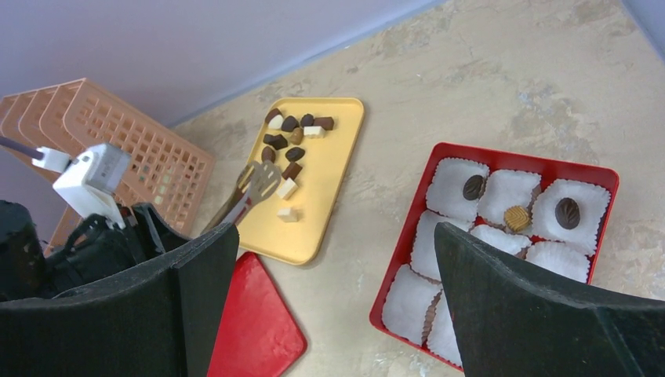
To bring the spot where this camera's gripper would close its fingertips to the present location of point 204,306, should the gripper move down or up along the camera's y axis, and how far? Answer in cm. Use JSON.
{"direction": "down", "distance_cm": 2.2}

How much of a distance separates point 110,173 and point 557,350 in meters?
0.34

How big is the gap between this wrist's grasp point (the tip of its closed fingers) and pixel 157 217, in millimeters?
245

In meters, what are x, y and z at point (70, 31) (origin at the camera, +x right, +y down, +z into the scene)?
(-0.523, -0.316, 0.656)

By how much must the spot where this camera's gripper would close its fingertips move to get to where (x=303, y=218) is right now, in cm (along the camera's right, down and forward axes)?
(-5.7, 2.6, 42.0)

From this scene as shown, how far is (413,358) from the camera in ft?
1.37

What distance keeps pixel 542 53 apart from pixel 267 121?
48.2 centimetres

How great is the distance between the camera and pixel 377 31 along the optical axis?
0.66 m

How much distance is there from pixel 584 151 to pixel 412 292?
27.6 centimetres

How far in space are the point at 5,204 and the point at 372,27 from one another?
631 millimetres

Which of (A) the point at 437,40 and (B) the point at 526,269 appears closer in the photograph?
(B) the point at 526,269

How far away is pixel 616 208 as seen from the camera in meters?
0.38

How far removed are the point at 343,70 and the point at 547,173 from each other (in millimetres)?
414

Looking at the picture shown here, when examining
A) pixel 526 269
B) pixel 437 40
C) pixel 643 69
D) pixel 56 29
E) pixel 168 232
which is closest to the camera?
pixel 526 269

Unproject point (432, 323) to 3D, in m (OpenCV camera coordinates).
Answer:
(0.111, 0.154, 0.402)

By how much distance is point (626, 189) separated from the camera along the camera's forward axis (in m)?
0.38

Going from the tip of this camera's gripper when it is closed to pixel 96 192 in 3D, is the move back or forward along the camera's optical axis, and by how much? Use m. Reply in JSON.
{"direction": "forward", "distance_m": 0.135}

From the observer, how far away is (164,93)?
806mm

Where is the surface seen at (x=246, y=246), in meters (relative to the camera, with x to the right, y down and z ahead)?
(-0.163, 0.091, 0.599)

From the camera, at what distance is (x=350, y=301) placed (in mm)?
482

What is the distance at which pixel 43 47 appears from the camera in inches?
26.81

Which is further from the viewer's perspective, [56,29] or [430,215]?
[56,29]

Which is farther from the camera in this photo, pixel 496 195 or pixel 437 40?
pixel 437 40

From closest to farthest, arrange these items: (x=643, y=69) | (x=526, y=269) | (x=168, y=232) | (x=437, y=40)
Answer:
(x=526, y=269)
(x=168, y=232)
(x=643, y=69)
(x=437, y=40)

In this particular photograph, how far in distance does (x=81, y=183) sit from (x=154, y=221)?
0.07m

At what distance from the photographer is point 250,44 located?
0.71 metres

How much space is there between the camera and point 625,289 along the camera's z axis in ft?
1.16
